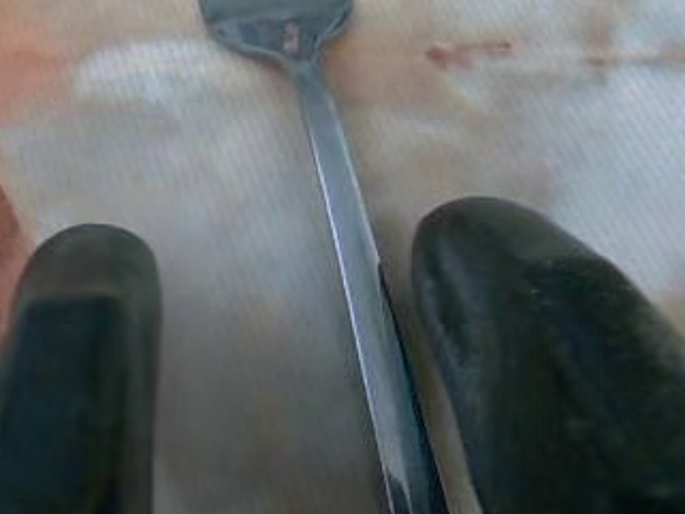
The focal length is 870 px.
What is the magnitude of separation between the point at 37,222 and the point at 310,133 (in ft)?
0.141

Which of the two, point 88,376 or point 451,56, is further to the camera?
point 451,56

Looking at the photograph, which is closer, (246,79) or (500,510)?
(500,510)

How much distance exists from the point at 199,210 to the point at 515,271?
50 mm

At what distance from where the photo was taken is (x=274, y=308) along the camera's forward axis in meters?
0.114

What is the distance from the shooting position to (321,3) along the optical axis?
139 mm

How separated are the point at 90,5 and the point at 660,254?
0.311 ft

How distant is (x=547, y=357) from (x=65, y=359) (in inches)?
1.63

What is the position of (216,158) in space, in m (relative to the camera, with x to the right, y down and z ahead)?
(-0.019, -0.014, 0.127)

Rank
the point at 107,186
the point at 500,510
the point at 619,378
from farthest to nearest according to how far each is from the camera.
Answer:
the point at 107,186 → the point at 500,510 → the point at 619,378

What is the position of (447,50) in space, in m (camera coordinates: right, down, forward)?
(0.016, -0.033, 0.143)

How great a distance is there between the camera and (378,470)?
10.4 cm

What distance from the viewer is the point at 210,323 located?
0.368 feet

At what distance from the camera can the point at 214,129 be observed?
5.12 inches

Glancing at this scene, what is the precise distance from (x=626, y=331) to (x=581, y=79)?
7.7 cm

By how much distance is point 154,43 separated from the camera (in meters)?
0.136

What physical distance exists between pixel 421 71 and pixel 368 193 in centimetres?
2.6

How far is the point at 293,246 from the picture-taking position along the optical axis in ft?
0.393

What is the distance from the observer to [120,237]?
0.108 metres

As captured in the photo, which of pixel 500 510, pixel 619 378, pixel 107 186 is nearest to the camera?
pixel 619 378

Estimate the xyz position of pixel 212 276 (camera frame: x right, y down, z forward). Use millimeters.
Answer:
(-18, 3, 116)

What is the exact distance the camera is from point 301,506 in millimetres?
101

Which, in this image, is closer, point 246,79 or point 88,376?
point 88,376
